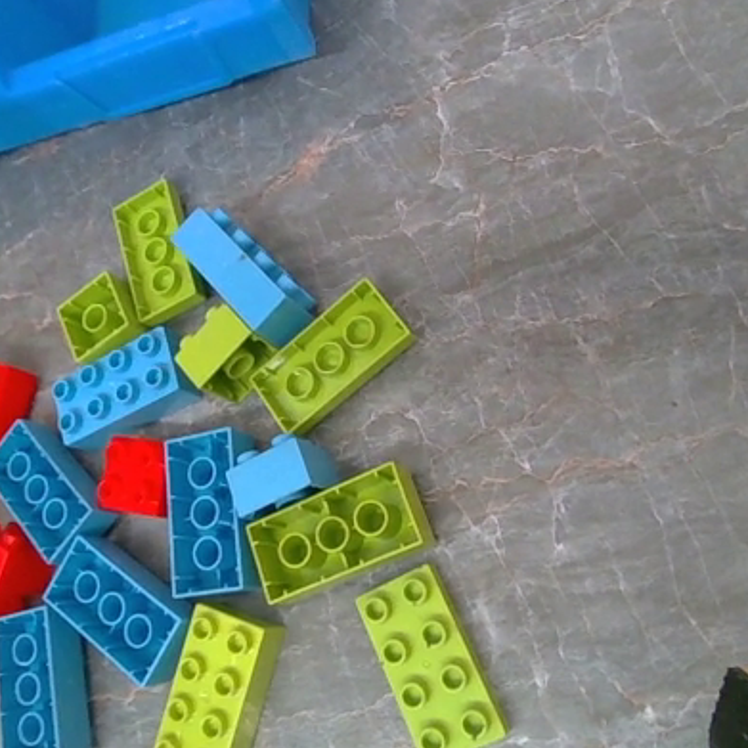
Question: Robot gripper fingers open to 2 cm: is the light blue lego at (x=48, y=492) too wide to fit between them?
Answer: yes

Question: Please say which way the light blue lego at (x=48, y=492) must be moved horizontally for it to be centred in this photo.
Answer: right

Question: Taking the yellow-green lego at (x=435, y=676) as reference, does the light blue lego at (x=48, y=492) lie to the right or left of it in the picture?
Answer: left

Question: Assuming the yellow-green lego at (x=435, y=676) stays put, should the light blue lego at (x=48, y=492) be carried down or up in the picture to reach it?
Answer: down

